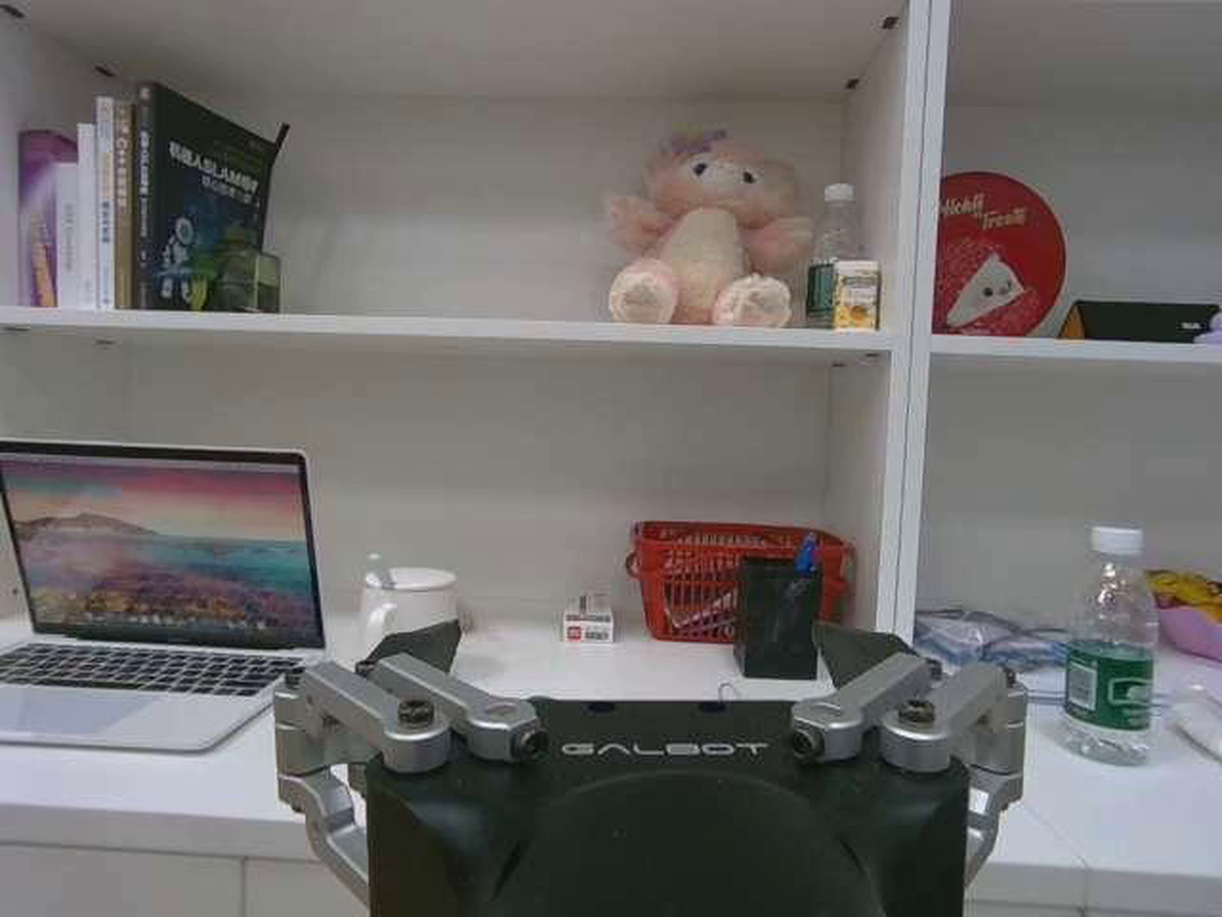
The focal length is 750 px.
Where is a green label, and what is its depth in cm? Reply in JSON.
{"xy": [1104, 652], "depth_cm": 55.6}
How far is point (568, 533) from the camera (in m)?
1.004
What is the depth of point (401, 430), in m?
1.006
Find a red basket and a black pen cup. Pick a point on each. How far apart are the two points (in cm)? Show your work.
Red basket: pixel (718, 572), depth ≈ 82.0 cm
Black pen cup: pixel (776, 616), depth ≈ 72.5 cm
Gap across the image ≈ 5.0 cm
Depth gap = 82.0 - 72.5 = 9.5 cm
Distance = √(gap across the image² + depth gap²) = √(5.0² + 9.5²) = 10.7 cm
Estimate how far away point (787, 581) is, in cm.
72.3
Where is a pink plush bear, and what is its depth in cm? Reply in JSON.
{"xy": [703, 234], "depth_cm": 85.1}
